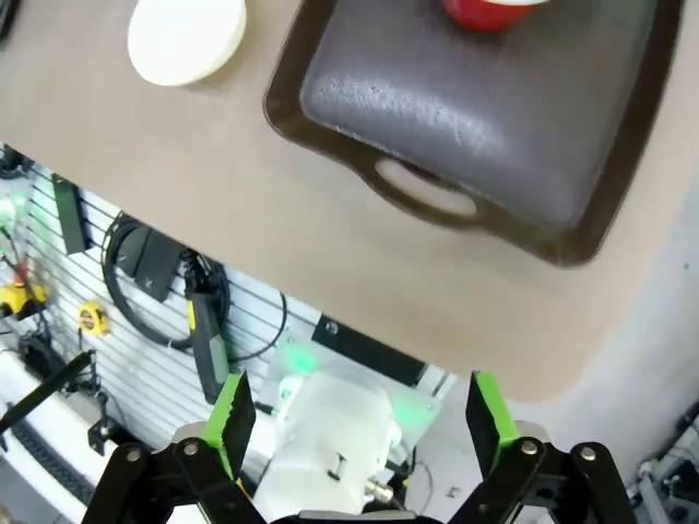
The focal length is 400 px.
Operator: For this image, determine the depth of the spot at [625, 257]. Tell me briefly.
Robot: The spot at [625, 257] is at a depth of 11.3 inches.
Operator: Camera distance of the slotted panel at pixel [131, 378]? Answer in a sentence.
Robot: In this image, the depth of the slotted panel at pixel [131, 378] is roughly 25.7 inches.
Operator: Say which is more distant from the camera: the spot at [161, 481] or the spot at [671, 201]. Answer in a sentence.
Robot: Of the spot at [161, 481] and the spot at [671, 201], the camera is farther from the spot at [671, 201].
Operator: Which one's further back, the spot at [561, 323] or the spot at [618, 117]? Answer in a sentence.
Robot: Given the spot at [561, 323] and the spot at [618, 117], the farther one from the lens is the spot at [561, 323].
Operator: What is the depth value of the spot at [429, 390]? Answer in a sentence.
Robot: The spot at [429, 390] appears at a camera distance of 20.5 inches.
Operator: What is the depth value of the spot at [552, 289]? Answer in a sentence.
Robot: As far as I can tell, the spot at [552, 289] is 12.2 inches from the camera.
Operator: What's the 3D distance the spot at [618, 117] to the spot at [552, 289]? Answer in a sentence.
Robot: The vector from the spot at [618, 117] to the spot at [552, 289] has a length of 6.2 inches.
